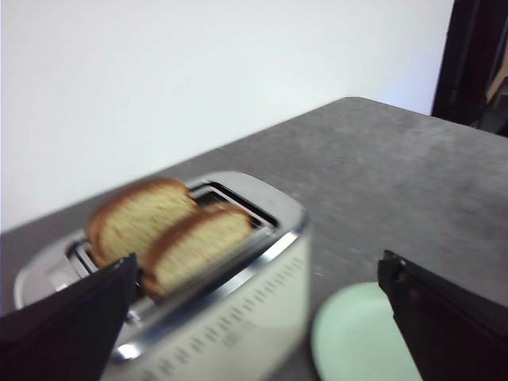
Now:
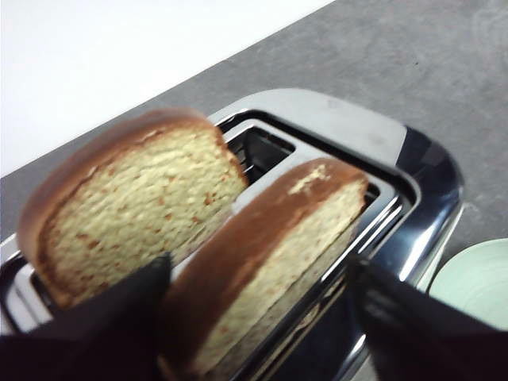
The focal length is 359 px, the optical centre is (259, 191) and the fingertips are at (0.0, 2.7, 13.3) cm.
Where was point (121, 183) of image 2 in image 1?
[136, 206]
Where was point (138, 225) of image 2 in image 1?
[140, 229]
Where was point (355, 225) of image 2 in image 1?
[247, 239]
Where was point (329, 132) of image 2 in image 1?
[247, 196]
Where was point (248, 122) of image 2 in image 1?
[209, 188]
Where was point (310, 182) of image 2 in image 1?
[216, 209]
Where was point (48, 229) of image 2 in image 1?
[102, 222]
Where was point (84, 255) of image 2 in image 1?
[114, 240]
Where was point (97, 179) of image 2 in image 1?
[125, 203]
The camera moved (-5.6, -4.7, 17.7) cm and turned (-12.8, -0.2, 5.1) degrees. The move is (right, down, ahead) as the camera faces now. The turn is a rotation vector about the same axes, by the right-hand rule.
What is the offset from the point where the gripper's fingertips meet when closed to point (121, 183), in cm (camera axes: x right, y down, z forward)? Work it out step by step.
In image 1: (136, 206)
Lens distortion: small
Without the rotation = (136, 206) rotated by (12.8, 0.2, -5.1) degrees = (134, 136)
Shift in y = 136 - 183 = -47 px
Pixels from centre = 136 - 191 = -55 px
Depth = (focal length * move down - pixels from centre * move ahead) / shift = (359 * (-4.7) - (-55) * 17.7) / (-47) = (-1687.3 - (-973.5)) / (-47) = -713.8 / (-47) = 15.2 cm
Right of the camera = (x - centre x) * depth / focal length = (121 - 259) * 15.2 / 359 = -5.8 cm
Down from the camera = (y - centre y) * depth / focal length = (183 - 191) * 15.2 / 359 = -0.3 cm
Offset = (right, down, depth) - fingertips = (-5.8, -0.3, 15.2) - (0.0, 2.7, 13.3) = (-5.8, -3.0, 1.9) cm
Is that point where the fingertips would close? no
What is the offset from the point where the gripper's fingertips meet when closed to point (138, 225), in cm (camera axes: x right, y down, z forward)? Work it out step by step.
In image 1: (140, 229)
Lens distortion: small
Without the rotation = (140, 229) rotated by (12.8, 0.2, -5.1) degrees = (142, 159)
Shift in y = 159 - 225 = -66 px
Pixels from centre = 159 - 191 = -32 px
Depth = (focal length * move down - pixels from centre * move ahead) / shift = (359 * (-4.7) - (-32) * 17.7) / (-66) = (-1687.3 - (-566.4)) / (-66) = -1120.9 / (-66) = 17.0 cm
Right of the camera = (x - centre x) * depth / focal length = (138 - 259) * 17.0 / 359 = -5.7 cm
Down from the camera = (y - centre y) * depth / focal length = (225 - 191) * 17.0 / 359 = 1.6 cm
Offset = (right, down, depth) - fingertips = (-5.7, 1.6, 17.0) - (0.0, 2.7, 13.3) = (-5.7, -1.1, 3.7) cm
Is that point where the fingertips would close? no
